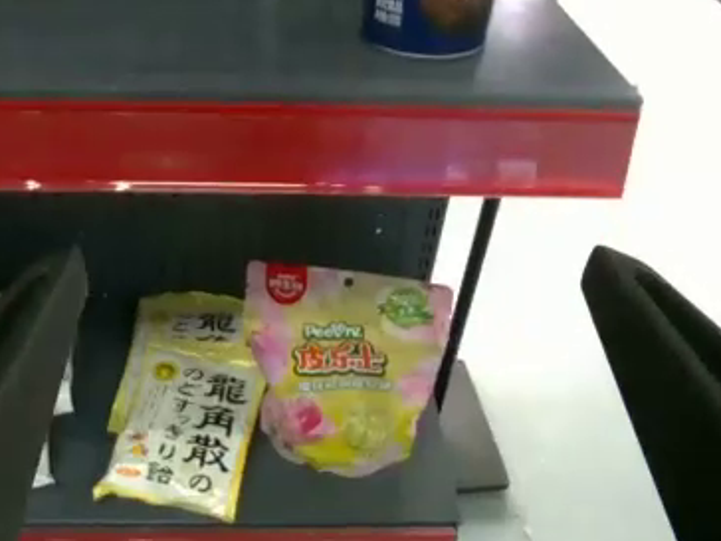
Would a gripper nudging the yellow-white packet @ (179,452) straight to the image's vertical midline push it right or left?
Right
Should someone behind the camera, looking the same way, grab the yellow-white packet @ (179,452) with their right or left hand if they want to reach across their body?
Right
